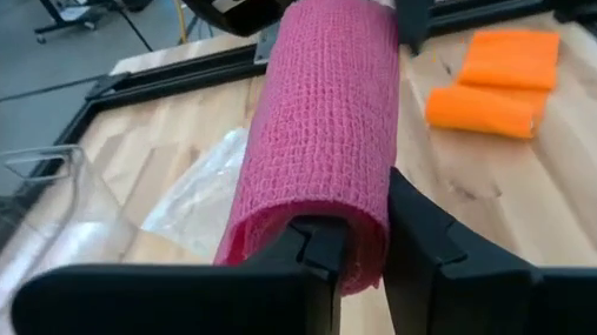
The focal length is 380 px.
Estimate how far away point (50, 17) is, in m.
4.124
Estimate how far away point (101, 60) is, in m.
3.007
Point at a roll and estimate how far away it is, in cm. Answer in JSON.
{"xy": [329, 113], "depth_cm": 9.5}
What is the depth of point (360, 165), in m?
0.087
